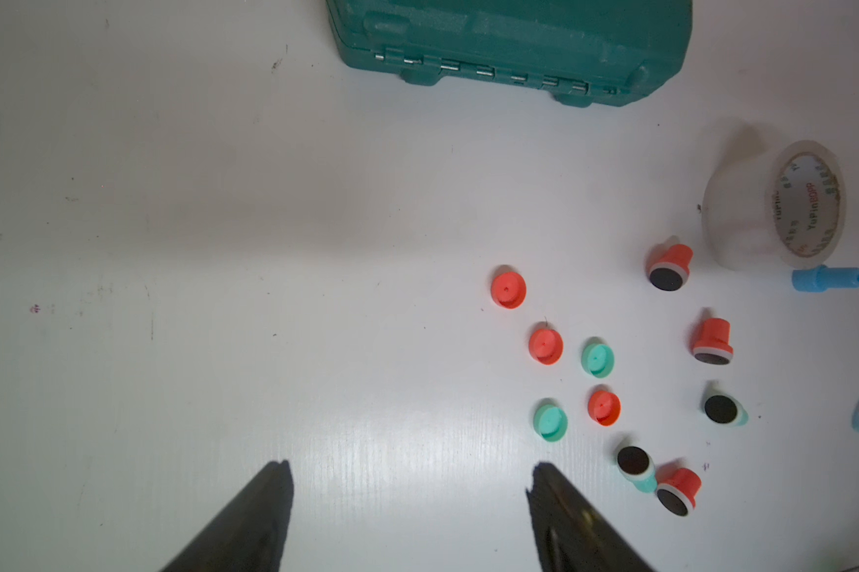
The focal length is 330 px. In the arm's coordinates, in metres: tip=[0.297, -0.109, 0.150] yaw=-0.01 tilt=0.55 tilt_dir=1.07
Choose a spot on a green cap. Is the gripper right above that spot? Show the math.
Green cap: at (597, 354)
Going straight down, the gripper lands at: (356, 373)
Gap right in the picture: about 0.199 m
Gap up in the picture: about 0.005 m
Picture right, in the arm's axes = (cos(yaw), sin(yaw)) = (cos(-0.01), sin(-0.01)) = (1.000, -0.010)
Picture up, in the arm's axes = (-sin(yaw), cos(yaw)) = (0.010, 1.000)
Move = gap right * picture right + gap up * picture up = 0.199 * (1.000, -0.010) + 0.005 * (0.010, 1.000) = (0.199, 0.003) m
Goal = tip + move = (0.297, -0.109) + (0.199, 0.003) = (0.496, -0.106) m
Length of the move = sqrt(0.199^2 + 0.003^2) = 0.199 m
Lined up (within 0.02 m)? 0.199 >= 0.02, so no
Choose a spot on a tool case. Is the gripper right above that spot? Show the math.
Tool case: at (600, 52)
Going straight down, the gripper lands at: (356, 373)
Gap right in the picture: about 0.148 m
Gap up in the picture: about 0.196 m
Picture right, in the arm's axes = (cos(yaw), sin(yaw)) = (cos(-0.01), sin(-0.01)) = (1.000, -0.010)
Picture up, in the arm's axes = (-sin(yaw), cos(yaw)) = (0.010, 1.000)
Move = gap right * picture right + gap up * picture up = 0.148 * (1.000, -0.010) + 0.196 * (0.010, 1.000) = (0.150, 0.195) m
Goal = tip + move = (0.297, -0.109) + (0.150, 0.195) = (0.447, 0.086) m
Length of the move = sqrt(0.150^2 + 0.195^2) = 0.246 m
Lined up (within 0.02 m)? 0.246 >= 0.02, so no
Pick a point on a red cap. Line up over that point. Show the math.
Red cap: at (509, 287)
Going straight down, the gripper lands at: (356, 373)
Gap right in the picture: about 0.115 m
Gap up in the picture: about 0.057 m
Picture right, in the arm's axes = (cos(yaw), sin(yaw)) = (cos(-0.01), sin(-0.01)) = (1.000, -0.010)
Picture up, in the arm's axes = (-sin(yaw), cos(yaw)) = (0.010, 1.000)
Move = gap right * picture right + gap up * picture up = 0.115 * (1.000, -0.010) + 0.057 * (0.010, 1.000) = (0.116, 0.056) m
Goal = tip + move = (0.297, -0.109) + (0.116, 0.056) = (0.413, -0.053) m
Length of the move = sqrt(0.116^2 + 0.056^2) = 0.129 m
Lined up to begin with (within 0.02 m)? 0.129 >= 0.02, so no
